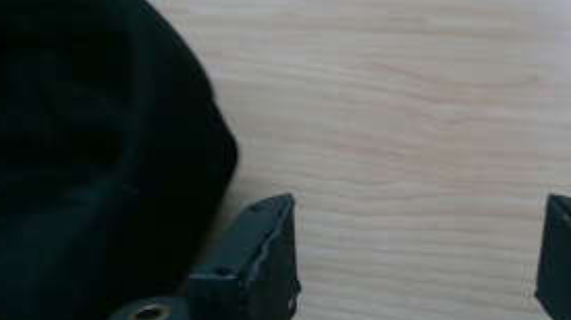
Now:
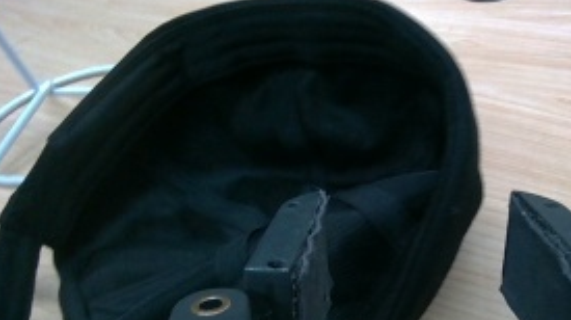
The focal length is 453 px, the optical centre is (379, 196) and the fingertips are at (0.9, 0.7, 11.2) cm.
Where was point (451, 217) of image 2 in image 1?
[127, 198]
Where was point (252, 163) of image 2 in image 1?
[12, 166]
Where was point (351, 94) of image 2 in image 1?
[104, 74]
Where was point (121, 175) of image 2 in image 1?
out of view
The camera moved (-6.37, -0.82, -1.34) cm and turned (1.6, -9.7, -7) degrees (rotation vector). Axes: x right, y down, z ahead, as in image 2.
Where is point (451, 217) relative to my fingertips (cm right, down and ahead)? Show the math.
In image 1: (127, 198)
Lens distortion: small
With the camera's turn undone = (127, 198) rotated by (-1.6, 9.7, 7) degrees = (220, 186)
Shift in x = 220 - 451 = -231 px
Pixels from centre = 220 - 379 = -159 px
Depth = (focal length * move right - pixels from centre * move ahead) / shift = (453 * (-6.37) - (-159) * (-1.34)) / (-231) = (-2885.61 - 213.06) / (-231) = -3098.67 / (-231) = 13.4 cm
Right of the camera = (x - centre x) * depth / focal length = (451 - 379) * 13.4 / 453 = 2.1 cm
Down from the camera = (y - centre y) * depth / focal length = (217 - 196) * 13.4 / 453 = 0.6 cm
From the fingertips = (right, down, depth) - fingertips = (2.1, 0.6, 13.4) - (0.9, 0.7, 11.2) = (1.2, -0.1, 2.2) cm
Between the fingers? no
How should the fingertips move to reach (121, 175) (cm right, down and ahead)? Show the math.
In image 1: out of view, so can't triangulate
Estimated depth: about 22.6 cm
Right of the camera = (x - centre x) * depth / focal length = (121 - 379) * 22.6 / 453 = -12.9 cm
Down from the camera = (y - centre y) * depth / focal length = (175 - 196) * 22.6 / 453 = -1.0 cm
From the fingertips = (right, down, depth) - fingertips = (-12.9, -1.0, 22.6) - (0.9, 0.7, 11.2) = (-13.8, -1.7, 11.4) cm
Between the fingers? no
